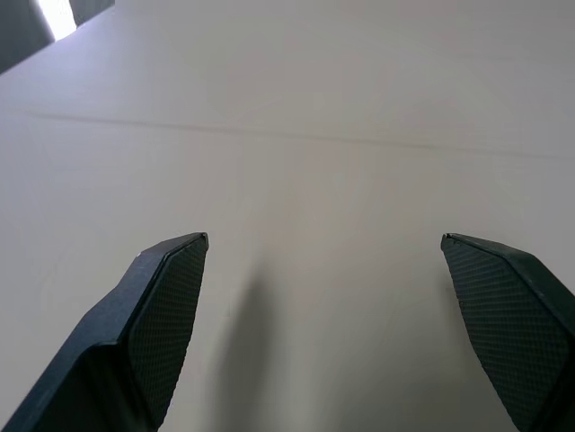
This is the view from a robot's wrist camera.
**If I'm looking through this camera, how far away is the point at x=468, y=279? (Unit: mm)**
90 millimetres

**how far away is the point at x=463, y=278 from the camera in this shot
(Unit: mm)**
93 millimetres

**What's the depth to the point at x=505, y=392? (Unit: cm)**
7.2 centimetres

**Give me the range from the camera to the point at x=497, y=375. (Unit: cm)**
7.6 centimetres

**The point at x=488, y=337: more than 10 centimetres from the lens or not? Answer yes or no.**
no

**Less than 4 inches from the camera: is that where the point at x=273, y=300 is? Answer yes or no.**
no

